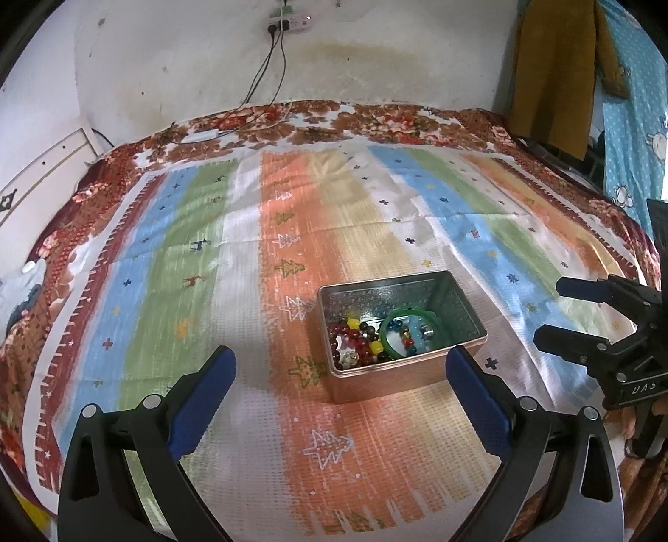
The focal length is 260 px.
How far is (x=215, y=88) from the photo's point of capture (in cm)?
78.6

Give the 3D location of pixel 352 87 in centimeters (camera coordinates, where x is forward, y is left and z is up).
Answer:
(92.2, -7.4, 79.1)

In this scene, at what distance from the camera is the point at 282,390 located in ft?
0.751

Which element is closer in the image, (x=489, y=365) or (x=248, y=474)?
(x=248, y=474)

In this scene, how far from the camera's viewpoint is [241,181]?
0.550m

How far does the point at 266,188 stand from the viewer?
0.524 m

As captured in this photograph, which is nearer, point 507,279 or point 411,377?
point 411,377

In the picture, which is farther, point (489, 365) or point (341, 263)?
point (341, 263)

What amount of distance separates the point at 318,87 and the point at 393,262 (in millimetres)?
936

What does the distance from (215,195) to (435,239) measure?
0.451m

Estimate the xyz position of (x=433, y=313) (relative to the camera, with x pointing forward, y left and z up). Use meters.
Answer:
(0.286, -0.116, -0.050)

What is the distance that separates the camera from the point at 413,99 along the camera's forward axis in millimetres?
995

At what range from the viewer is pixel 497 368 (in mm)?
234

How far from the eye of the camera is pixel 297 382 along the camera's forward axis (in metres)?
0.237

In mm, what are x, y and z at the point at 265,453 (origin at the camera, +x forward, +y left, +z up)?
(180, 60, -158)

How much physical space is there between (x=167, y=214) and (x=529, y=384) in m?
0.667

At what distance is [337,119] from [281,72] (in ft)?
1.079

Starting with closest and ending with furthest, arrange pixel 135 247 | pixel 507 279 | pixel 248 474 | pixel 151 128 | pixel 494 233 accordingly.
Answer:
pixel 248 474, pixel 507 279, pixel 135 247, pixel 494 233, pixel 151 128

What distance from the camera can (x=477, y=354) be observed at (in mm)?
252

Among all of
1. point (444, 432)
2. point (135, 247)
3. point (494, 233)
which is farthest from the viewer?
point (494, 233)

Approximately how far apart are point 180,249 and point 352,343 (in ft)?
1.031

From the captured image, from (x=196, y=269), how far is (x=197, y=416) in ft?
1.056

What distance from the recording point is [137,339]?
254 mm
